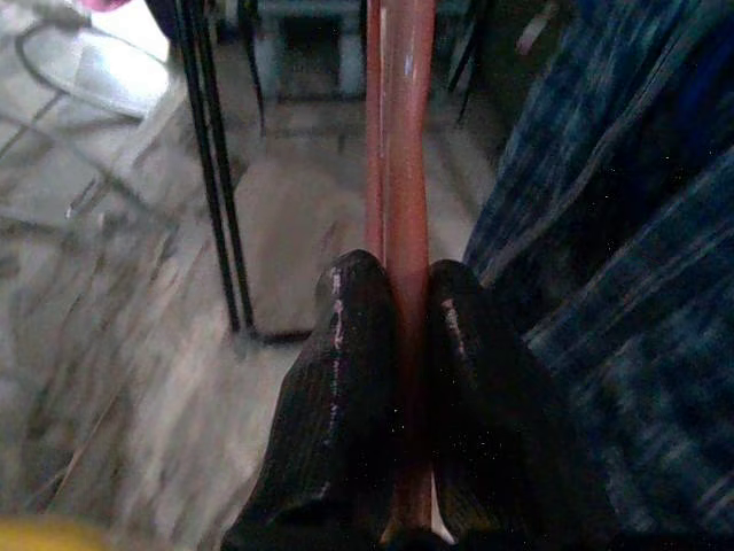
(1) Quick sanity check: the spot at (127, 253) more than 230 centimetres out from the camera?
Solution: Nope.
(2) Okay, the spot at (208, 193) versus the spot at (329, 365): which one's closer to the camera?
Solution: The spot at (329, 365).
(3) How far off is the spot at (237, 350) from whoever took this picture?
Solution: About 84.1 centimetres.
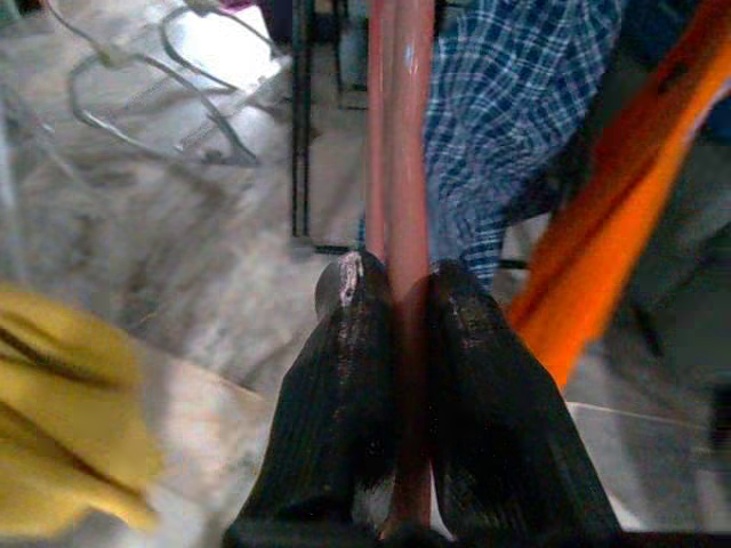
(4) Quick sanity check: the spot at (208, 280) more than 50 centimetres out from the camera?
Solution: Yep.
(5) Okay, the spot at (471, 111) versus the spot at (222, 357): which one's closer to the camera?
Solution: The spot at (471, 111).
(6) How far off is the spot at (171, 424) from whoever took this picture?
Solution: About 78.6 centimetres.
